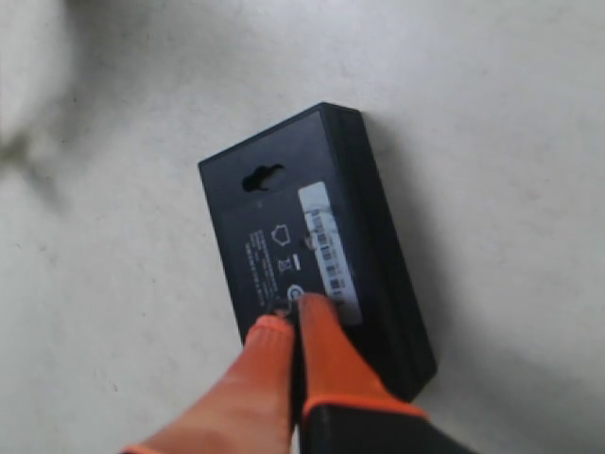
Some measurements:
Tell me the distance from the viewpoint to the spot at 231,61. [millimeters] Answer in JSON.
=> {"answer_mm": 172}
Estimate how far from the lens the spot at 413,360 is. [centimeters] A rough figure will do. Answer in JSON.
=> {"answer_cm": 12}
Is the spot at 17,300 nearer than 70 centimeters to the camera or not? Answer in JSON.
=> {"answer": true}
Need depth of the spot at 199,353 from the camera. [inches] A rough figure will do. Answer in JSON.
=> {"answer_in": 8}
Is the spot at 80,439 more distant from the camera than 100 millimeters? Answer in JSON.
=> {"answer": true}
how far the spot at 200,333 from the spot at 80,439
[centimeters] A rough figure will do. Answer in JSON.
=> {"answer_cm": 12}
